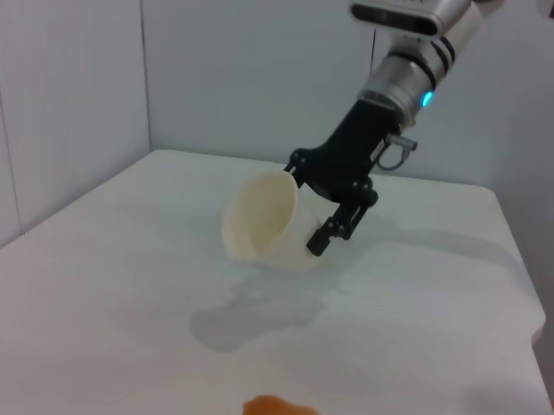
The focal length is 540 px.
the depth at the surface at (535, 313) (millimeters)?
567 mm

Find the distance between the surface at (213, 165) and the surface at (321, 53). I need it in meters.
0.257 m

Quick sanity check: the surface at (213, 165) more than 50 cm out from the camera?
yes

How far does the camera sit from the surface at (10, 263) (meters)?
0.584 m

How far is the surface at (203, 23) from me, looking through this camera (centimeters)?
87.8 cm

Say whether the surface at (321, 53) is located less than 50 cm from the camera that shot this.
no

